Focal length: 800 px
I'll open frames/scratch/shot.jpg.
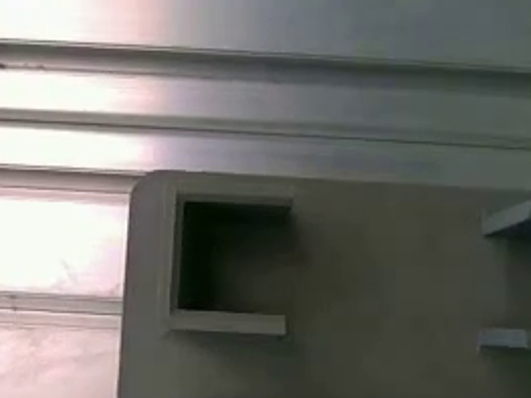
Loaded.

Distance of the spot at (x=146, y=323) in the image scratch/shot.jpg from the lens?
~23.8 centimeters
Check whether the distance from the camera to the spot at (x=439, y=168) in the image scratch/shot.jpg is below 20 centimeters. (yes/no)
No
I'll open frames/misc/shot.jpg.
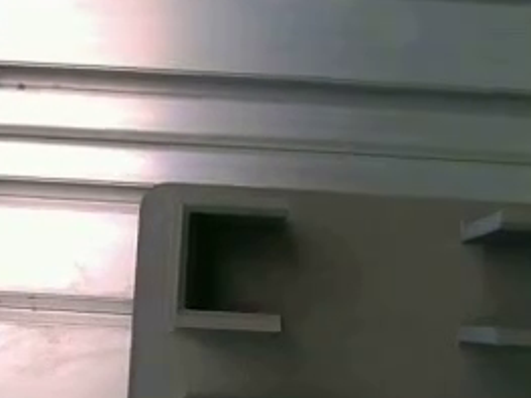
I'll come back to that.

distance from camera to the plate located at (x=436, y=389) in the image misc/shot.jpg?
~26.3 centimeters
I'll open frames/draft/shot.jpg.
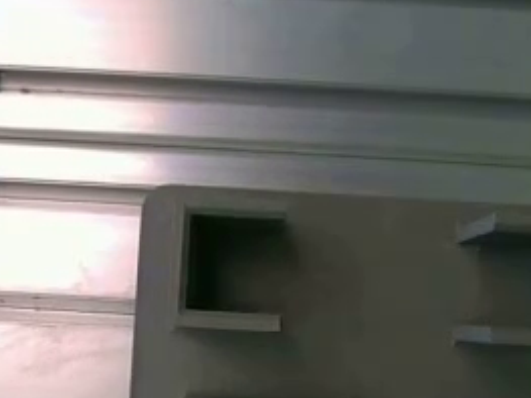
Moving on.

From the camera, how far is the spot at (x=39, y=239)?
~27.8 centimeters
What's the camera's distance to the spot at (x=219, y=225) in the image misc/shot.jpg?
~26.0 centimeters
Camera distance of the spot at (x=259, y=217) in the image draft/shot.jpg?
~24.2 centimeters
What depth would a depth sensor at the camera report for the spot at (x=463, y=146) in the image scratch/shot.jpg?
~25.8 centimeters
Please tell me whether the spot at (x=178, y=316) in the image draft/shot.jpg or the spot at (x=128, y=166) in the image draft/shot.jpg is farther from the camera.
The spot at (x=128, y=166) in the image draft/shot.jpg
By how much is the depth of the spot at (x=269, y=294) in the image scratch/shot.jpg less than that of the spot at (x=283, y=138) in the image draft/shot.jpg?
4.5 centimeters
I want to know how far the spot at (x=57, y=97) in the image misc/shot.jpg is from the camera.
~28.0 centimeters
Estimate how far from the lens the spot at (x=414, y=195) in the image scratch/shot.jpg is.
~24.8 centimeters
